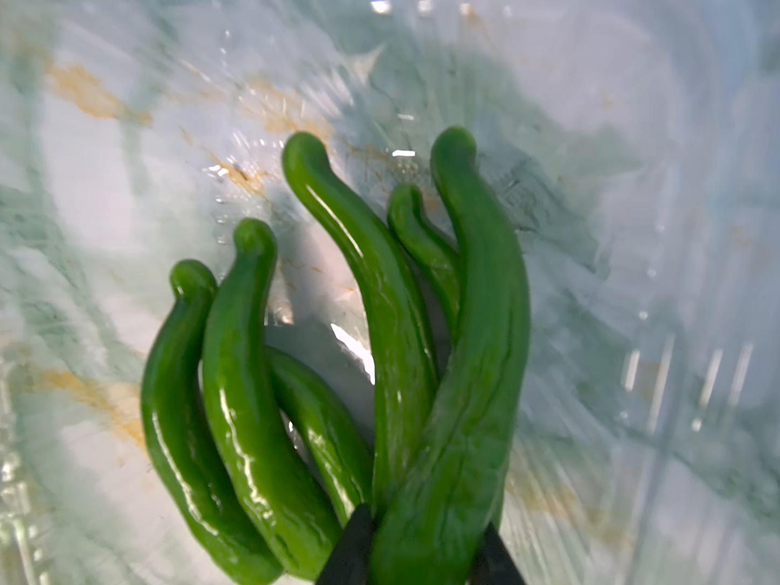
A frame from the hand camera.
How far sideways must you move the gripper to be aligned with the green pepper seen at (181, 447)?
Just about 0.066 metres to the left.
Determine the axial distance between the fingertips and the green pepper seen at (181, 447).
I'd say 0.015 metres.
